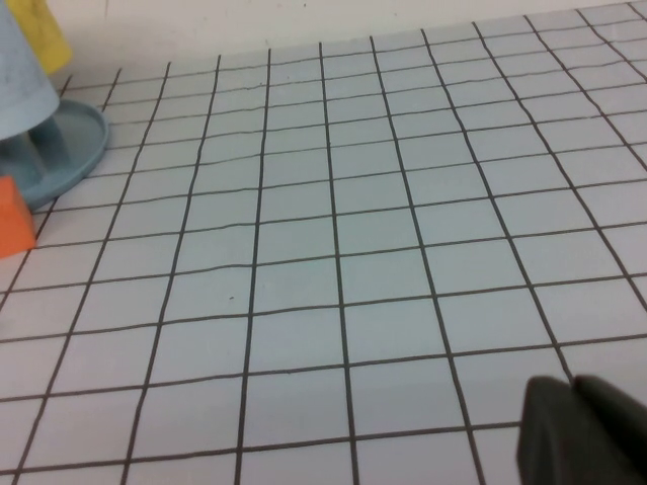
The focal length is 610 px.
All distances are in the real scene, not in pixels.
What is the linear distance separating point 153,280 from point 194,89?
0.232 m

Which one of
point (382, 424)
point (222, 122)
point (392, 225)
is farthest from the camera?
point (222, 122)

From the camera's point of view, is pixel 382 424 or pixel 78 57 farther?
pixel 78 57

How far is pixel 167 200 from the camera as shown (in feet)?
1.303

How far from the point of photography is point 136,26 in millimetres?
549

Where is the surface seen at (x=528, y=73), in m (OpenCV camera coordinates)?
(0.159, -0.132, 0.483)

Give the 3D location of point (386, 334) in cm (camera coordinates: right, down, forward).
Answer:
(3.0, 4.5, 29.5)

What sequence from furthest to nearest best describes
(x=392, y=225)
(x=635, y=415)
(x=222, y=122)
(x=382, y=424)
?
(x=222, y=122) > (x=392, y=225) > (x=382, y=424) > (x=635, y=415)

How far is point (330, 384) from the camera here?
0.275m

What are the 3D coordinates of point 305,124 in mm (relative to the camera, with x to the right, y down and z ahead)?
(-14, -89, 457)

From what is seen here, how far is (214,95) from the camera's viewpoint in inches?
19.89

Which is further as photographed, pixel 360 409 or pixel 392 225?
pixel 392 225

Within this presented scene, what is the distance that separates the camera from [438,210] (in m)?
0.364

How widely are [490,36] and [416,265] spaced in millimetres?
301

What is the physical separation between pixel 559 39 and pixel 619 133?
0.151 m

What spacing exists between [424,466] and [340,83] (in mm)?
340

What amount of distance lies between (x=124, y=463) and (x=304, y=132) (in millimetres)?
269

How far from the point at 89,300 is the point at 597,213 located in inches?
11.23

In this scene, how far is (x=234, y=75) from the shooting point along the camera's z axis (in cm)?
53.2

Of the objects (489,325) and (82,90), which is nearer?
(489,325)

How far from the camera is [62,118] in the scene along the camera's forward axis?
1.615 ft

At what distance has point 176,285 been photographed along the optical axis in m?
0.335

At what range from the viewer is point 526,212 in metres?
0.355
